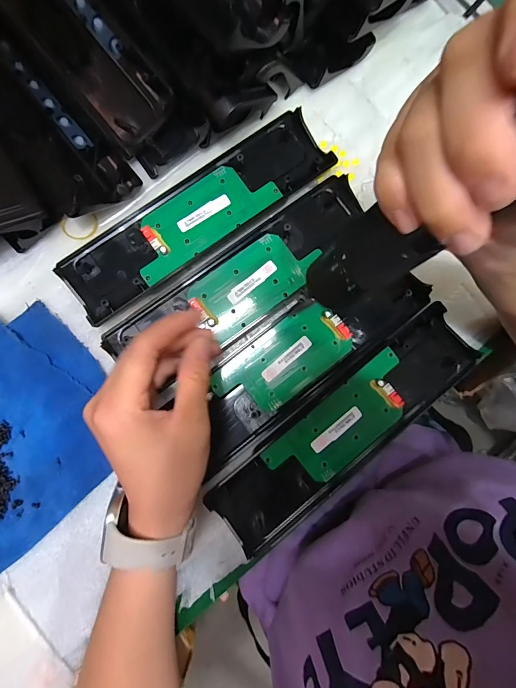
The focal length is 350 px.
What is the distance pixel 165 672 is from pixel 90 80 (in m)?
0.456

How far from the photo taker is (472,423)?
1107 millimetres

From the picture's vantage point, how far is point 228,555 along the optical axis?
0.948 ft

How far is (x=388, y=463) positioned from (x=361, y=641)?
192 mm

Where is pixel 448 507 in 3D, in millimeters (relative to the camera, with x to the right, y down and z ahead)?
(130, 112, 250)

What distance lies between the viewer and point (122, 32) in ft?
0.863

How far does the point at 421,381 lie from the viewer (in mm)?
308

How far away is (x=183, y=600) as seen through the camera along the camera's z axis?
0.287m

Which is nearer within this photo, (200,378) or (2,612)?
(200,378)

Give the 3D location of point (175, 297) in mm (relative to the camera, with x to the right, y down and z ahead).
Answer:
(-71, -41, 298)

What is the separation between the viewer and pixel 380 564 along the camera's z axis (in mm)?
258

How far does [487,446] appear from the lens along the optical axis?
1111 millimetres

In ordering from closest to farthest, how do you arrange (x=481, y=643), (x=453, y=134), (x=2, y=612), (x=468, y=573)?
(x=453, y=134) → (x=481, y=643) → (x=468, y=573) → (x=2, y=612)

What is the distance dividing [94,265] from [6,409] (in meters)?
0.137

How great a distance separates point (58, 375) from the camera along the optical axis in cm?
28.3

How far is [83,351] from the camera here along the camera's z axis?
0.289 m

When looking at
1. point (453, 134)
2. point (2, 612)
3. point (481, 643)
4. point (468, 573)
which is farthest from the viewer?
point (2, 612)

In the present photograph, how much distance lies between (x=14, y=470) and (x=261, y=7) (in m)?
0.400

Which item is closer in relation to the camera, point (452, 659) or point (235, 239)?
point (452, 659)

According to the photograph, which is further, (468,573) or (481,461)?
(481,461)

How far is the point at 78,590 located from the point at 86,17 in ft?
1.514

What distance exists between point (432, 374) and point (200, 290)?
211mm

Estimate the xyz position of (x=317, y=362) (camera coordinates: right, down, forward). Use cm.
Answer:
(4.9, 1.5, 29.3)
